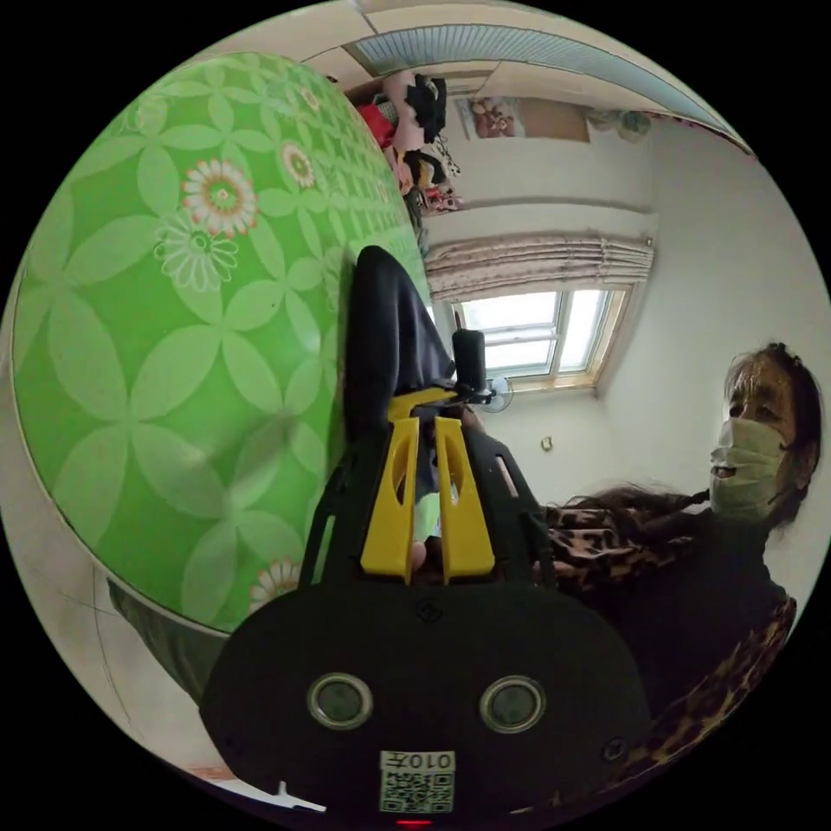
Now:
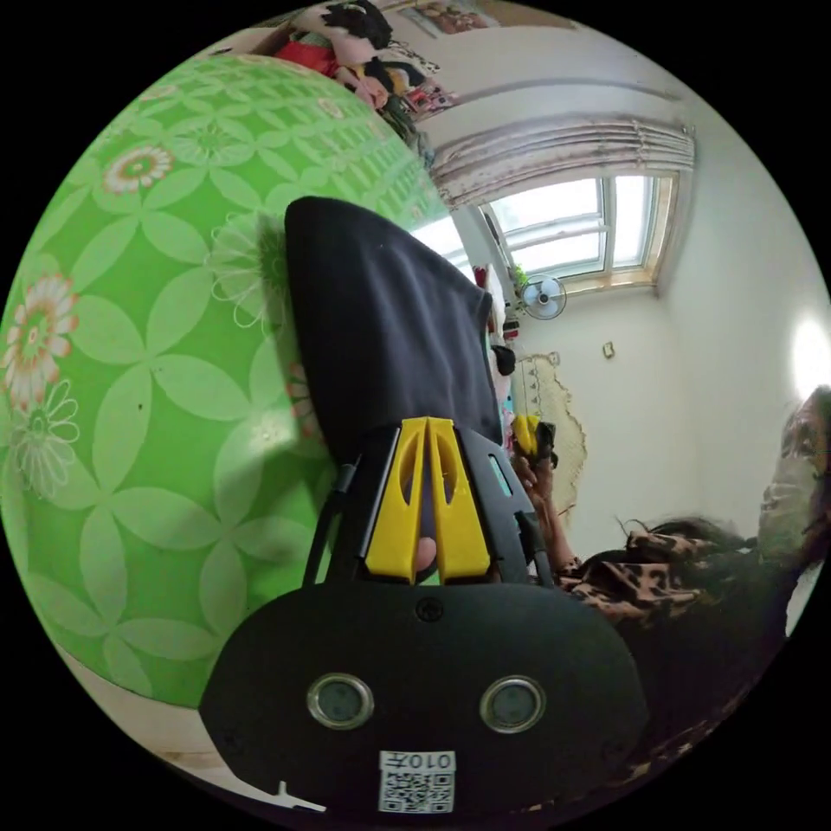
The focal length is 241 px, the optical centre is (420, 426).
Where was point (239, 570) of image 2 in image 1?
[294, 543]
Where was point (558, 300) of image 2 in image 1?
[505, 397]
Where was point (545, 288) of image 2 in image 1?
[495, 385]
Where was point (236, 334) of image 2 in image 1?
[321, 385]
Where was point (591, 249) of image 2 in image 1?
[541, 355]
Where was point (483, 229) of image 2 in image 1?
[451, 325]
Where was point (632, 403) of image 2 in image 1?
[565, 491]
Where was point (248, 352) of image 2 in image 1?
[325, 399]
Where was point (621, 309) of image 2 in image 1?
[561, 408]
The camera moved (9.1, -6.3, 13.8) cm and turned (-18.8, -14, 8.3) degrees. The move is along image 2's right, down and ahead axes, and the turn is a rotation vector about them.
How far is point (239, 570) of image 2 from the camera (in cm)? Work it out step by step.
In image 1: (294, 543)
Lens distortion: too large to triangulate
Estimated depth ≈ 14.8 cm
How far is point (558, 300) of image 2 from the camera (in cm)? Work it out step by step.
In image 1: (505, 397)
Lens distortion: too large to triangulate
Estimated depth ≈ 284.2 cm
